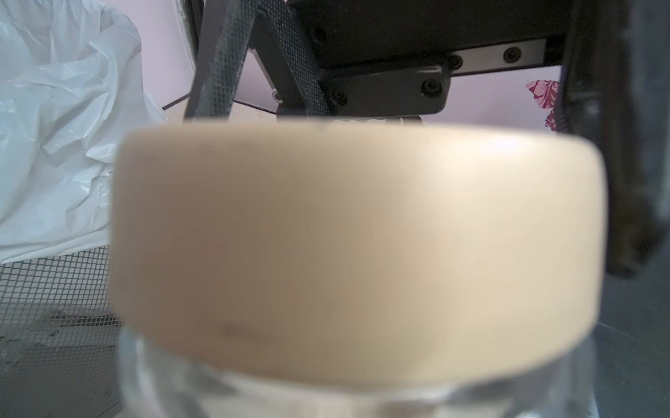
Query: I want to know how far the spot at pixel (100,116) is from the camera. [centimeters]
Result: That's 15.8 cm.
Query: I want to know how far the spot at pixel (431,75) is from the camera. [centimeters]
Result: That's 10.9 cm.
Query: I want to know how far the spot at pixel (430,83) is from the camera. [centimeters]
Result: That's 11.4 cm.
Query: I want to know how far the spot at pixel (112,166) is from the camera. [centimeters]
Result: That's 17.6 cm.
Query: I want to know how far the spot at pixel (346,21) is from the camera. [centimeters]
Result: That's 11.0 cm.
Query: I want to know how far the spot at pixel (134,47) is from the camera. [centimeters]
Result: That's 19.5 cm.
